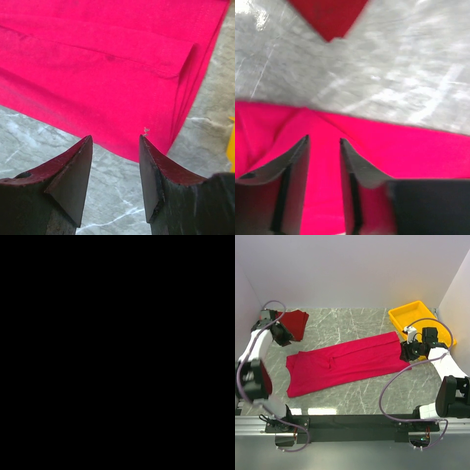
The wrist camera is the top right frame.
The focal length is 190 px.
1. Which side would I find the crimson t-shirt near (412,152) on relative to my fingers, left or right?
Right.
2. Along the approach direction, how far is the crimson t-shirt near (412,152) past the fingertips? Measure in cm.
Approximately 10.9 cm.
